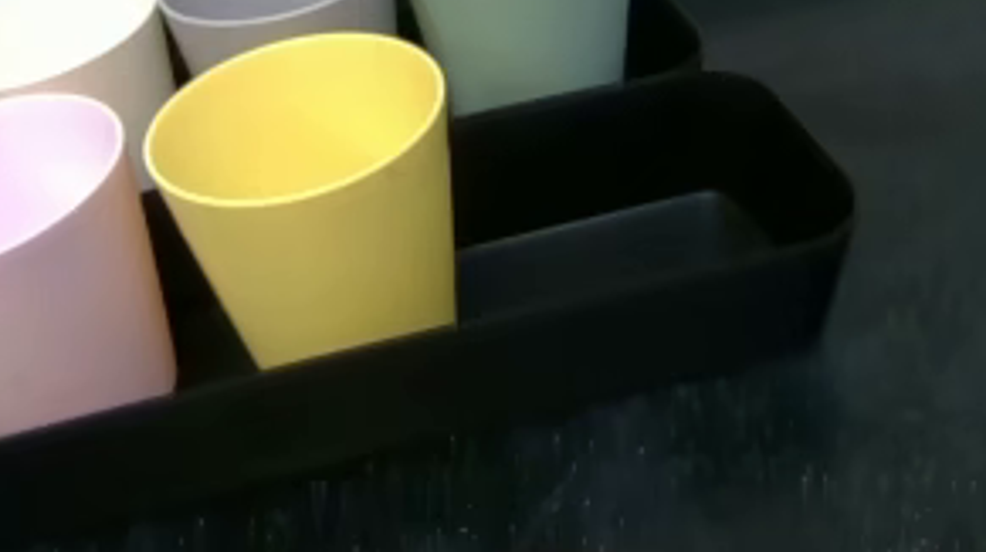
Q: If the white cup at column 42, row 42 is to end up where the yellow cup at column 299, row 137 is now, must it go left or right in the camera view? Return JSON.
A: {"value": "right"}
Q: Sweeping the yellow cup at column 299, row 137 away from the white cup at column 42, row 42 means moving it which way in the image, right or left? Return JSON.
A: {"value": "right"}
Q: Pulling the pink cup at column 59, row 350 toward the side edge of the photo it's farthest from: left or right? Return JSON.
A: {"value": "right"}
